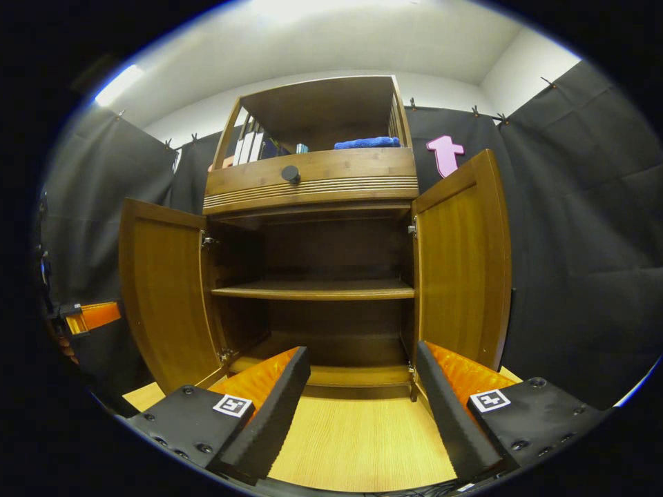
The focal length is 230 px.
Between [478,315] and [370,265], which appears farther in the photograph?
[370,265]

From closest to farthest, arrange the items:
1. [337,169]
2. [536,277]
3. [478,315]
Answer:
[478,315] → [337,169] → [536,277]

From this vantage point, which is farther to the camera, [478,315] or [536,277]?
[536,277]

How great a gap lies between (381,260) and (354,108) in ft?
2.406

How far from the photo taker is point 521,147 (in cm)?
74.2

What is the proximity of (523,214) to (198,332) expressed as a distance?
1.435 m

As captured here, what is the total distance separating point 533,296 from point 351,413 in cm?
95.7

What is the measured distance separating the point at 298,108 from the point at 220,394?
1006mm

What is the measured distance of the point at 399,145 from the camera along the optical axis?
500mm

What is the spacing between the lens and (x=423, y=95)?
3.821ft

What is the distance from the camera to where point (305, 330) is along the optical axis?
0.877m

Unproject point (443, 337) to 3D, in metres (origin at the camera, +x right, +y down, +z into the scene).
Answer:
(0.183, 0.171, 0.308)

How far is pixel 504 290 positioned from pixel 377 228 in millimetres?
708

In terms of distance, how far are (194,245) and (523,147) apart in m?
1.537

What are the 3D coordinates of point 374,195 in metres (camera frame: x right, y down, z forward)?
(0.092, -0.132, 0.464)

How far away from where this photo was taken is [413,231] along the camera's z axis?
0.462 meters

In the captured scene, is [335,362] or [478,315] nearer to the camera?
[478,315]

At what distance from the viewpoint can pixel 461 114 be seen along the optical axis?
37.70 inches

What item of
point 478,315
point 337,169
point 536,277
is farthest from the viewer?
point 536,277

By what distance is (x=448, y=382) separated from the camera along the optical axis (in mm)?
82

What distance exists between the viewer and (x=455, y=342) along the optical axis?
0.855 feet

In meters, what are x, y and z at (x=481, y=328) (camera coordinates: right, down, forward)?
(0.169, 0.104, 0.194)

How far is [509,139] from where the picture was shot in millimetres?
808
